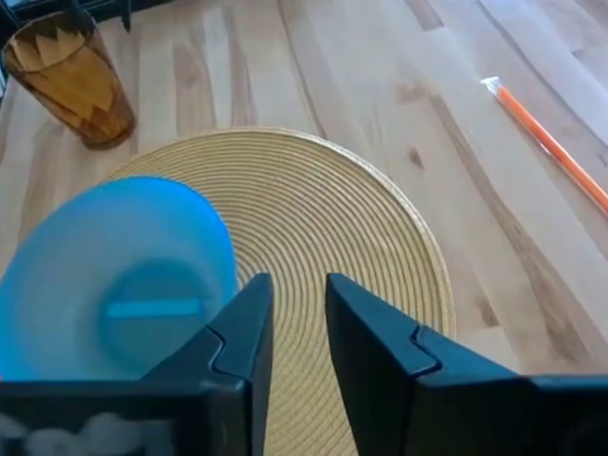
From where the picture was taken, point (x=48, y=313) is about 11 in away.
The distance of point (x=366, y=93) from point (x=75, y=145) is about 12 in.
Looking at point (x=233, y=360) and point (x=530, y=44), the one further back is point (x=530, y=44).
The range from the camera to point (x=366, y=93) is 17 in.
